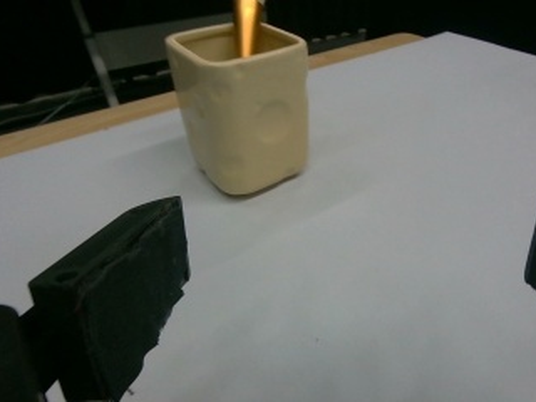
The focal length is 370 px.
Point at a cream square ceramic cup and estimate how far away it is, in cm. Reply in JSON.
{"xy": [243, 97], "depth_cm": 23.9}
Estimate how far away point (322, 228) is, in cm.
27.4
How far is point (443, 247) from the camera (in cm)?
26.2
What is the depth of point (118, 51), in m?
1.512
